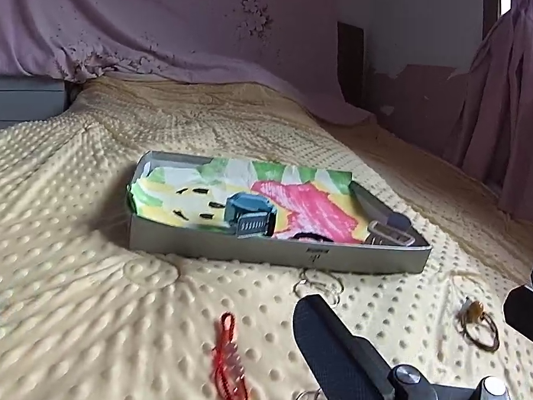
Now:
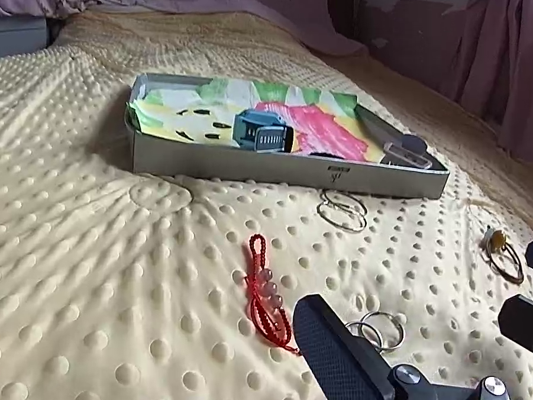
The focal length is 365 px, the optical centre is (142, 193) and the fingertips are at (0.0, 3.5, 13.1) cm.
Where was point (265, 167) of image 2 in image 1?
[248, 249]
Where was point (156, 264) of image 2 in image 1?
[137, 334]
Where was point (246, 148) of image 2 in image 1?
[232, 232]
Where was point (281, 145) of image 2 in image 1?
[263, 230]
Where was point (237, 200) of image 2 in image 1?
[217, 280]
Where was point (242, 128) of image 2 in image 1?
[232, 211]
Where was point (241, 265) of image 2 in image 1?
[211, 339]
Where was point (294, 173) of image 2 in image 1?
[275, 254]
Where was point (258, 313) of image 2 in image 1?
[220, 380]
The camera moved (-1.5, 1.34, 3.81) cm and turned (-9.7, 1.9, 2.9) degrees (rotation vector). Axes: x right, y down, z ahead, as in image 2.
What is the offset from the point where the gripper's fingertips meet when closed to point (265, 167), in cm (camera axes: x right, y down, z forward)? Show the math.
Same point in image 1: (248, 249)
Lens distortion: small
With the camera's turn undone = (248, 249) rotated by (9.7, -1.9, -2.9) degrees = (235, 182)
Parallax in x = 235 − 265 = -30 px
Pixels from centre = 235 − 142 = 93 px
Depth = (focal length × move right − pixels from centre × move ahead) / parallax = (365 × (-1.5) − 93 × 3.81) / (-30) = (-547.5 − 354.33) / (-30) = -901.83 / (-30) = 30.1 cm
Right of the camera ≈ 10.6 cm
Down from the camera ≈ -2.2 cm
Offset = (right, down, depth) − fingertips = (10.6, -2.2, 30.1) − (0.0, 3.5, 13.1) = (10.6, -5.7, 17.0) cm
Between the fingers? no
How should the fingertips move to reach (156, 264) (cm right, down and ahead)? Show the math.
Same point in image 1: (137, 334)
Lens distortion: small
With the camera's turn undone = (137, 334) rotated by (9.7, -1.9, -2.9) degrees = (131, 267)
Parallax in x = 131 − 156 = -25 px
Pixels from centre = 131 − 142 = -11 px
Depth = (focal length × move right − pixels from centre × move ahead) / parallax = (365 × (-1.5) − (-11) × 3.81) / (-25) = (-547.5 − (-41.91)) / (-25) = -505.59 / (-25) = 20.2 cm
Right of the camera = (x − centre x) × depth / focal length = (156 − 142) × 20.2 / 365 = 0.8 cm
Down from the camera = (y − centre y) × depth / focal length = (264 − 193) × 20.2 / 365 = 3.9 cm
Offset = (right, down, depth) − fingertips = (0.8, 3.9, 20.2) − (0.0, 3.5, 13.1) = (0.8, 0.4, 7.1) cm
Between the fingers? no
